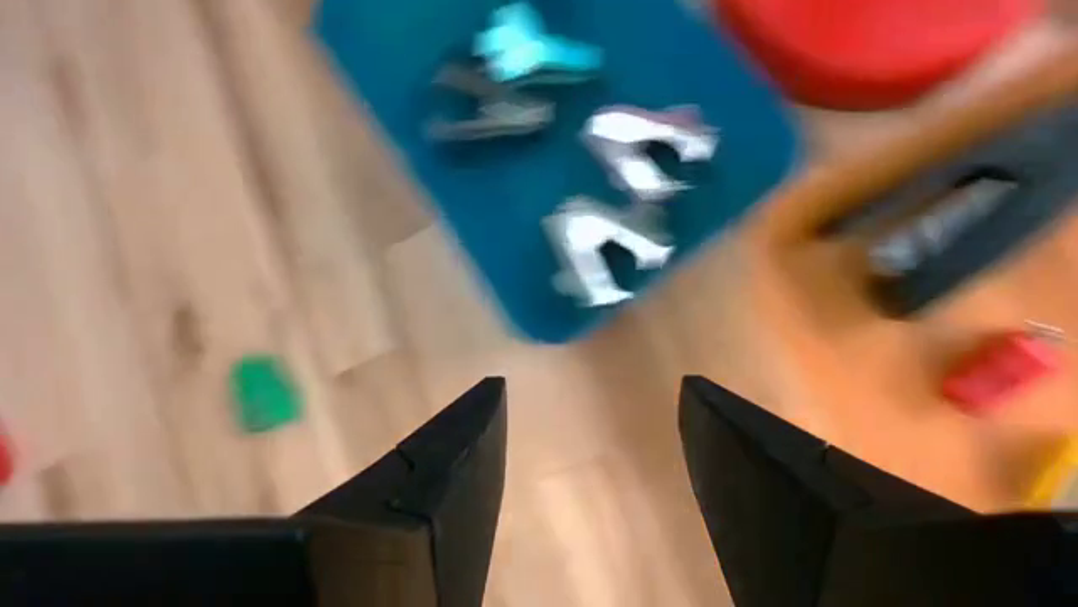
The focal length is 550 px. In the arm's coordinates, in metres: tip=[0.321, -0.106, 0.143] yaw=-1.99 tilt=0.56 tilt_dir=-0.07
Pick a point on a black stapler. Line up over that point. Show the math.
Black stapler: at (967, 211)
Spot straight below the gripper: (639, 397)
Error right in the picture: about 0.130 m
Error up in the picture: about 0.072 m
Picture right, in the arm's axes = (cos(yaw), sin(yaw)) = (cos(-1.99), sin(-1.99)) = (-0.407, -0.913)
Picture up, in the arm's axes = (-sin(yaw), cos(yaw)) = (0.913, -0.407)
Move = error right * picture right + error up * picture up = 0.130 * (-0.407, -0.913) + 0.072 * (0.913, -0.407) = (0.013, -0.148) m
New position = tip + move = (0.321, -0.106) + (0.013, -0.148) = (0.334, -0.254) m
Distance to move = sqrt(0.013^2 + (-0.148)^2) = 0.149 m
Lined up already (within 0.02 m)? 0.149 >= 0.02, so no
